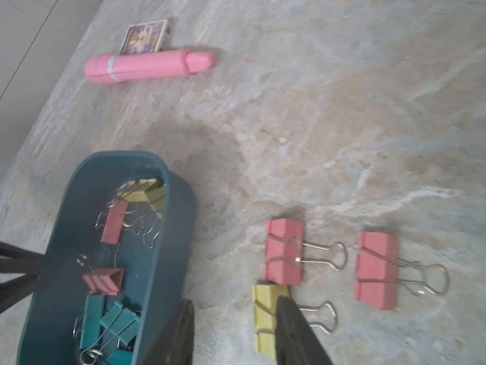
The separation between the fingertips and the pink clip near (113, 227) measures 29.0 cm.
